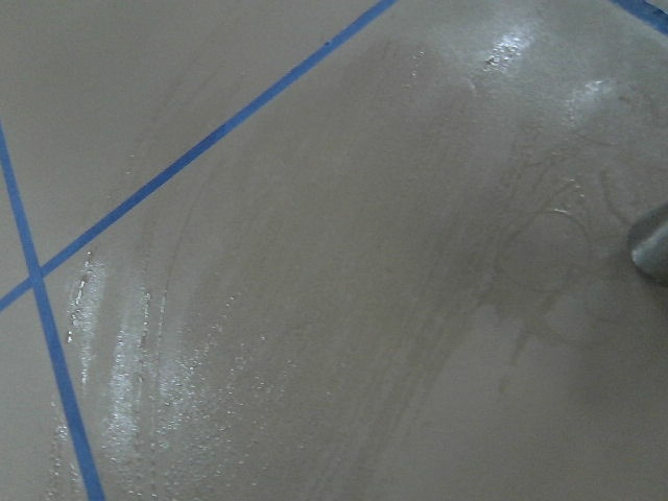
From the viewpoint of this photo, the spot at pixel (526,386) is 20.8cm away.
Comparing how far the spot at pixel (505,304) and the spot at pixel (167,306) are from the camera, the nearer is the spot at pixel (505,304).
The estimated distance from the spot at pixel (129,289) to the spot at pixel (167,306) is 3.2cm.
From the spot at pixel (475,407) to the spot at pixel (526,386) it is 2.4cm.
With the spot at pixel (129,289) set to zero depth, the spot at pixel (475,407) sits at -8.5cm.
